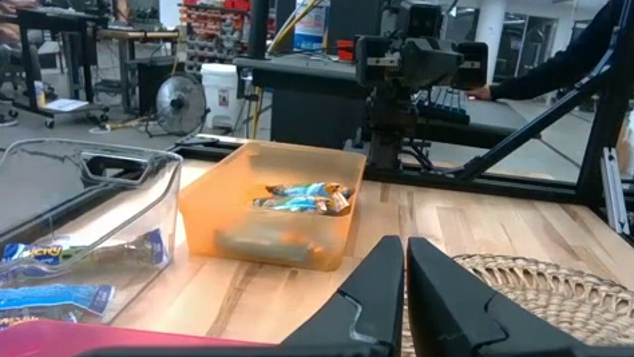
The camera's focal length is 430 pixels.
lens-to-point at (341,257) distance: 46.5 centimetres.
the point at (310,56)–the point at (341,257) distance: 100.8 centimetres.
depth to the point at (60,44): 429.3 centimetres.
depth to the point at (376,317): 6.4 centimetres.
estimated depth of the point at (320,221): 44.0 centimetres.
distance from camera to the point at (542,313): 40.3 centimetres.
